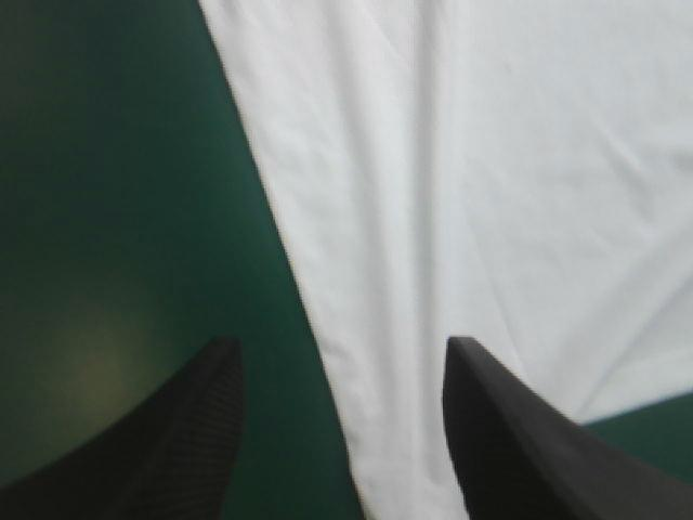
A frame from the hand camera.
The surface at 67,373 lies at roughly 273mm from the camera.
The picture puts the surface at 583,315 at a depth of 294mm.
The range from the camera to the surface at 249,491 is 276mm.
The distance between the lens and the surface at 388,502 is 272mm.
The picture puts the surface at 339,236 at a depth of 284mm.
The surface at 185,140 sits 282mm from the camera.
